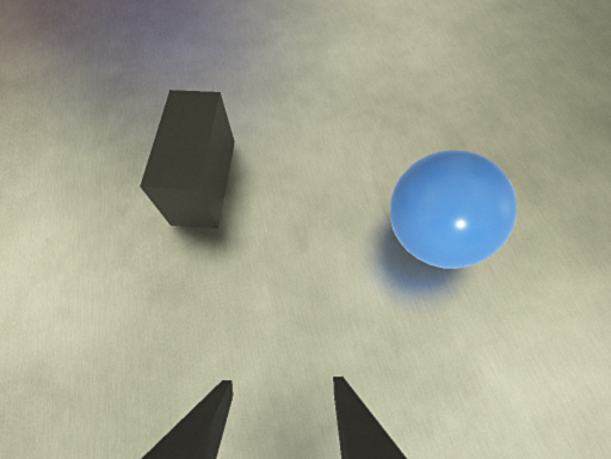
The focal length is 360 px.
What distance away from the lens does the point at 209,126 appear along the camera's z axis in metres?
0.204

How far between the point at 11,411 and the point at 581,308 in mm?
307

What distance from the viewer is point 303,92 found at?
0.275 meters

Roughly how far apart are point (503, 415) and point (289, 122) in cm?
21.8

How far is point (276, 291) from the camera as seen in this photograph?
20.9cm

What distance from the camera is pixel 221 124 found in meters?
0.220

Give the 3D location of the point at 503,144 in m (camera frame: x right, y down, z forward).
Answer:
(0.137, -0.059, 0.252)

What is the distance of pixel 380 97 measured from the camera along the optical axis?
0.892 feet

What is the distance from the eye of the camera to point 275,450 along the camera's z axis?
6.90 inches

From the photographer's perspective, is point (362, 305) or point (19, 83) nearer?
point (362, 305)

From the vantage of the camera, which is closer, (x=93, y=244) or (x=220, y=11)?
(x=93, y=244)

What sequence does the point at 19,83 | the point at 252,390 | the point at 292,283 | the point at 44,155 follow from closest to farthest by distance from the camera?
1. the point at 252,390
2. the point at 292,283
3. the point at 44,155
4. the point at 19,83

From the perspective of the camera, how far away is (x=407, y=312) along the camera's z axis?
0.666ft

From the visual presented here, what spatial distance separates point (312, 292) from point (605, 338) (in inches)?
6.29

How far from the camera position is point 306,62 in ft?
0.947

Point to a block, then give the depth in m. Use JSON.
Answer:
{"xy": [190, 159], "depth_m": 0.194}

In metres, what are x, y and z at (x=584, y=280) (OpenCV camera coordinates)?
(0.161, 0.029, 0.210)

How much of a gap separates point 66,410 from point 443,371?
194mm

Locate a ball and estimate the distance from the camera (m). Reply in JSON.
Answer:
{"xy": [454, 208], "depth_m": 0.165}
